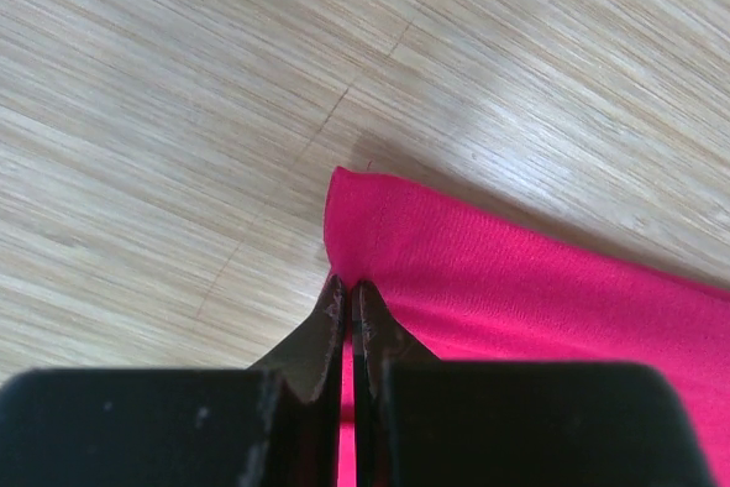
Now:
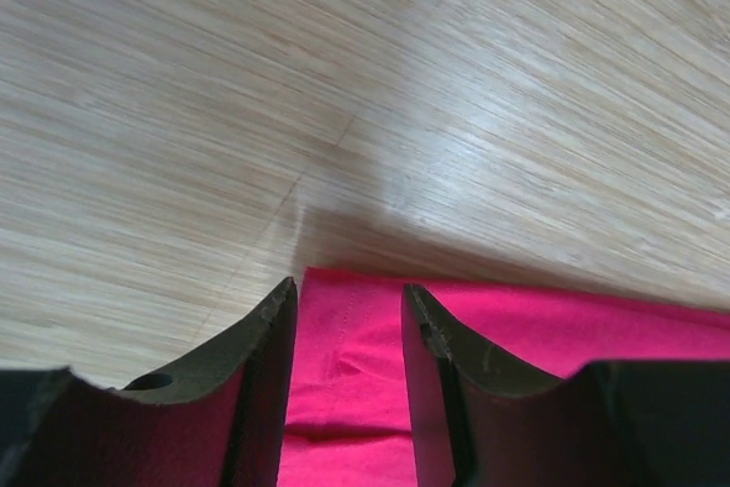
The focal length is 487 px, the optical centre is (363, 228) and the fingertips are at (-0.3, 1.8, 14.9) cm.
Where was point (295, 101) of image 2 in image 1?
[350, 0]
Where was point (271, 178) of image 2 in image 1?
[316, 88]
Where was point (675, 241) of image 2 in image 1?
out of view
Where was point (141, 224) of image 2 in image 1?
[178, 131]
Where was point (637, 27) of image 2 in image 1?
out of view
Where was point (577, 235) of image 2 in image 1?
[645, 193]
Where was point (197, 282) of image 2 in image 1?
[227, 207]
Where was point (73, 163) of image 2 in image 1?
[119, 53]
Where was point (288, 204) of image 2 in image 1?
[332, 121]
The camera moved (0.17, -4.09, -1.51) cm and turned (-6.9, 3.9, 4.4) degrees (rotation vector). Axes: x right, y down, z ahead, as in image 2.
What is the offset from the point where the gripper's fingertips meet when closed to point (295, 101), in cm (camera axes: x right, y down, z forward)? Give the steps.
In image 1: (350, 0)
Lens distortion: small
With the camera's turn undone = (350, 0) rotated by (6.9, -3.9, -4.4) degrees = (294, -75)
Shift in y = -75 - 101 = -176 px
Pixels from centre = -75 - 228 = -303 px
Depth = (focal length * move down - pixels from centre * move ahead) / shift = (487 * (-4.09) - (-303) * (-1.51)) / (-176) = (-1991.83 - 457.53) / (-176) = -2449.36 / (-176) = 13.9 cm
Right of the camera = (x - centre x) * depth / focal length = (295 - 363) * 13.9 / 487 = -1.9 cm
Down from the camera = (y - centre y) * depth / focal length = (101 - 228) * 13.9 / 487 = -3.6 cm
From the fingertips = (right, down, depth) - fingertips = (-1.9, -3.6, 13.9) - (-0.3, 1.8, 14.9) = (-1.6, -5.4, -1.0) cm
Between the fingers? no
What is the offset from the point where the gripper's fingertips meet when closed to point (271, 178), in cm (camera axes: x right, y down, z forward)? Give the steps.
In image 1: (316, 88)
Lens distortion: small
With the camera's turn undone = (316, 88) rotated by (6.9, -3.9, -4.4) degrees = (266, 26)
Shift in y = 26 - 178 = -152 px
Pixels from centre = 26 - 228 = -202 px
Depth = (focal length * move down - pixels from centre * move ahead) / shift = (487 * (-4.09) - (-202) * (-1.51)) / (-152) = (-1991.83 - 305.02) / (-152) = -2296.85 / (-152) = 15.1 cm
Right of the camera = (x - centre x) * depth / focal length = (271 - 363) * 15.1 / 487 = -2.9 cm
Down from the camera = (y - centre y) * depth / focal length = (178 - 228) * 15.1 / 487 = -1.6 cm
From the fingertips = (right, down, depth) - fingertips = (-2.9, -1.6, 15.1) - (-0.3, 1.8, 14.9) = (-2.6, -3.4, 0.2) cm
Between the fingers? no
